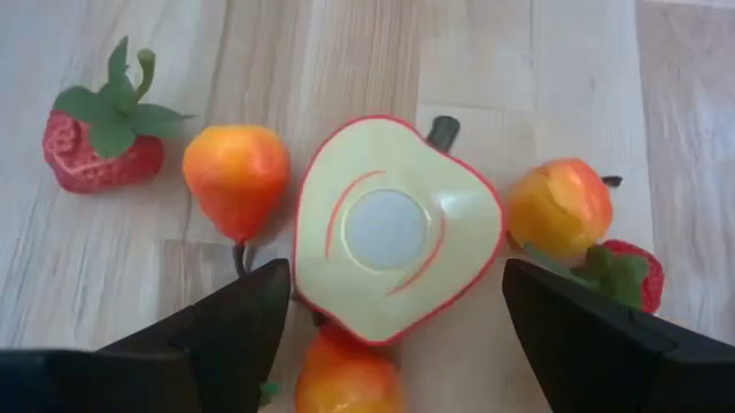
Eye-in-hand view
The half apple width in centimetres? Use a full sentence.
Answer: The real width of the half apple is roughly 5 centimeters.
Report the depth value at the strawberry. Use centimetres. Use a full sentence.
Answer: The strawberry has a depth from the camera of 11 centimeters.
